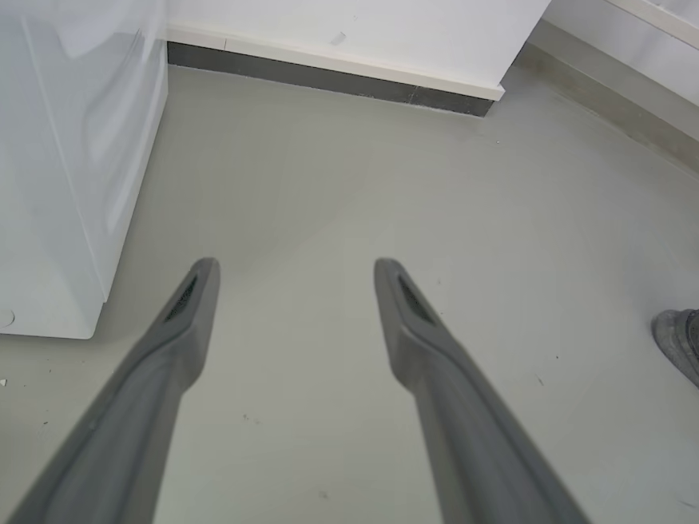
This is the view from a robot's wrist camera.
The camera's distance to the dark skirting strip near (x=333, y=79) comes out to 81 centimeters.
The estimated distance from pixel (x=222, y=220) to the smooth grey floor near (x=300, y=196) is 14 centimeters.
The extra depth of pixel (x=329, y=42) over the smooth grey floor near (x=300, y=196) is 13 centimeters.
